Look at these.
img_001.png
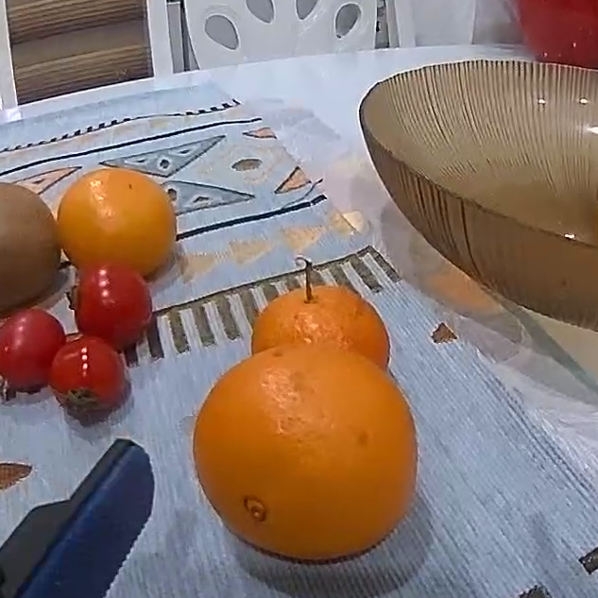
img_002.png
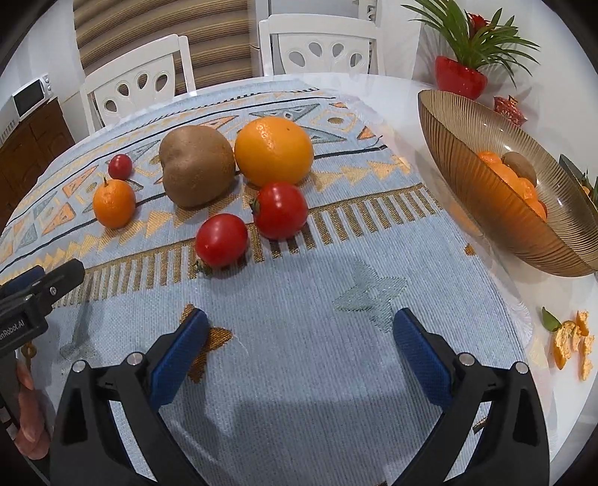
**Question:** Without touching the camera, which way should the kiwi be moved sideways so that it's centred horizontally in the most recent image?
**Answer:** Right

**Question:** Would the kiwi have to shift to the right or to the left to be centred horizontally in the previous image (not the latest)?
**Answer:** Right

